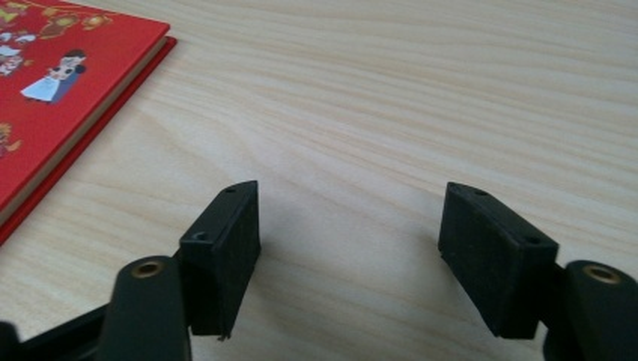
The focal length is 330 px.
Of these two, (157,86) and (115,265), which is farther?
(157,86)

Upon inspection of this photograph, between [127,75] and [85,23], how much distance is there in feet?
0.141

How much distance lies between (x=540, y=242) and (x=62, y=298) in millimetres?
128

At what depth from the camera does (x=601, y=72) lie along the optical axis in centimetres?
15.0

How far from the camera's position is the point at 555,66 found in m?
0.152

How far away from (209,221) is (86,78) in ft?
0.348

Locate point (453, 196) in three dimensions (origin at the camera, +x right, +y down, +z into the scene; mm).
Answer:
(35, 4, 84)

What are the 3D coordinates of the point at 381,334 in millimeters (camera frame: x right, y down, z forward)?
(18, 44, 93)

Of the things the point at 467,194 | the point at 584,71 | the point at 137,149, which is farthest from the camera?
the point at 584,71

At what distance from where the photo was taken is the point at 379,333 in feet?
0.307

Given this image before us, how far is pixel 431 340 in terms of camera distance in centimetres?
9.2

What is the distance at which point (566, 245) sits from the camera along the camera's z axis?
0.107 metres

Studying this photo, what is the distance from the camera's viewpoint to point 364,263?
0.104 meters

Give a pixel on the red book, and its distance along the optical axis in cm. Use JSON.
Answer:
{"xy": [60, 68], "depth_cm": 13.5}

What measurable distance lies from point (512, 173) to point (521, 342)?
0.208 ft

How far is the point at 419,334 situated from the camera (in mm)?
93

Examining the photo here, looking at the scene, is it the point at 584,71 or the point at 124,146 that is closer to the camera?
the point at 124,146

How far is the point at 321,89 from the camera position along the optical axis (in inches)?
5.68
